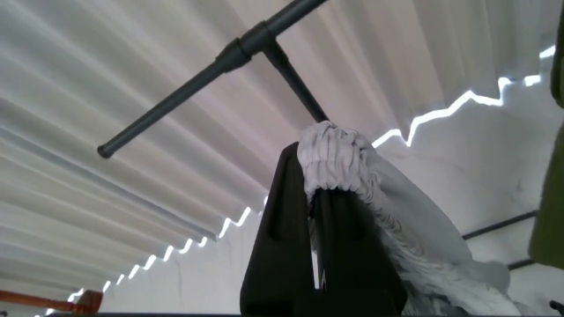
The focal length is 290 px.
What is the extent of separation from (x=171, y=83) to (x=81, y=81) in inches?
12.32

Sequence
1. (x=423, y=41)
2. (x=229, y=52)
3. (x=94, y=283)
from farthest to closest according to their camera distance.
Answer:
(x=94, y=283), (x=423, y=41), (x=229, y=52)

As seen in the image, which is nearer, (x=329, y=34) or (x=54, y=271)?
(x=329, y=34)

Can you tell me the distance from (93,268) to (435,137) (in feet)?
7.917

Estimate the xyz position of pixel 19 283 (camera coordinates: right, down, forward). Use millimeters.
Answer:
(-1909, 913, 2084)

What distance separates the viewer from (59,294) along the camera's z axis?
7.540ft

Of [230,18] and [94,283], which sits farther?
[94,283]

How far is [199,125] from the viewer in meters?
1.314

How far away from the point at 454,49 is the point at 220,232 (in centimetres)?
164.9

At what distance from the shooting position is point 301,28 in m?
1.048

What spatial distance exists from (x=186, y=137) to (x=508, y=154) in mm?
1408

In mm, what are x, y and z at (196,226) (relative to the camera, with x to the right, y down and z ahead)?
(-539, 435, 1832)

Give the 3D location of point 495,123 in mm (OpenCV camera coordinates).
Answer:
(980, -160, 1296)

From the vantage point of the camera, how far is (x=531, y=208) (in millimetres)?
1046

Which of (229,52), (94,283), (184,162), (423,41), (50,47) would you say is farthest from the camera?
(94,283)

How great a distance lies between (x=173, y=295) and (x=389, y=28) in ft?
6.417

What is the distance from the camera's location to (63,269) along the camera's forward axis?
6.636 feet

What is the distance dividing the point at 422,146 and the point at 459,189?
0.299 metres

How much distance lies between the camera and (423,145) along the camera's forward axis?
144.5cm

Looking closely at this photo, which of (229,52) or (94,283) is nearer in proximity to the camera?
(229,52)

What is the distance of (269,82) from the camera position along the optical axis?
1.201 metres

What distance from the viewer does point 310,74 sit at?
120.9 cm

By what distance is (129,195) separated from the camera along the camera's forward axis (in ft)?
5.022
